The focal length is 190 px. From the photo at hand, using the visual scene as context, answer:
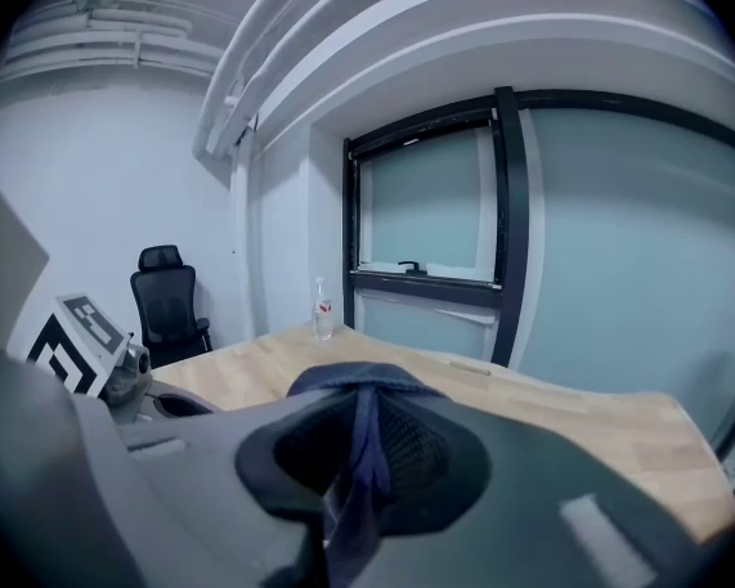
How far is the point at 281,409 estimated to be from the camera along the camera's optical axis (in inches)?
2.72

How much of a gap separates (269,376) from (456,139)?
4.034 ft

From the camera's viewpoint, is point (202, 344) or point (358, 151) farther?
point (202, 344)

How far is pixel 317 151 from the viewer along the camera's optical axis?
0.949 meters

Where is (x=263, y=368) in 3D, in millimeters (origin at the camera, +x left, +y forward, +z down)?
(301, 503, 217)

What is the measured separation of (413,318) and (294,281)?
0.756 metres

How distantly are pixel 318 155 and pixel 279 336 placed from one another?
1.001m

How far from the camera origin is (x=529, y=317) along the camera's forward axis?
689mm

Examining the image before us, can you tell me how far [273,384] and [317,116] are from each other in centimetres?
127.1

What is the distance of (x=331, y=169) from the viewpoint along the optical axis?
1046 millimetres

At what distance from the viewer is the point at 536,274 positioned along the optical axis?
65.3 cm

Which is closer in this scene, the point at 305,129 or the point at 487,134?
the point at 487,134

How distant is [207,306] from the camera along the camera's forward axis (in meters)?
1.491

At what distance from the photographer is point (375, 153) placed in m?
0.988

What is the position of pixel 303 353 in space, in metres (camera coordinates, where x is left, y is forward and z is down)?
(0.211, 0.606, 0.195)

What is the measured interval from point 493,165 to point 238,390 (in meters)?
1.225

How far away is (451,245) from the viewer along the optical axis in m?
0.885

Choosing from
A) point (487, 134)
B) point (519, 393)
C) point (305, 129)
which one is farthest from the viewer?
point (305, 129)

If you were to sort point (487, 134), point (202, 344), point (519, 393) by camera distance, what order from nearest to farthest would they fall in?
point (519, 393) < point (487, 134) < point (202, 344)

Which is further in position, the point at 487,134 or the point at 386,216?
the point at 386,216

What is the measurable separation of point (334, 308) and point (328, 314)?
0.549 meters

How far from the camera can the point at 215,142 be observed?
1.135 meters

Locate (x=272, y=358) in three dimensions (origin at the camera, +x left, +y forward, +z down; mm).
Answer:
(301, 562, 204)
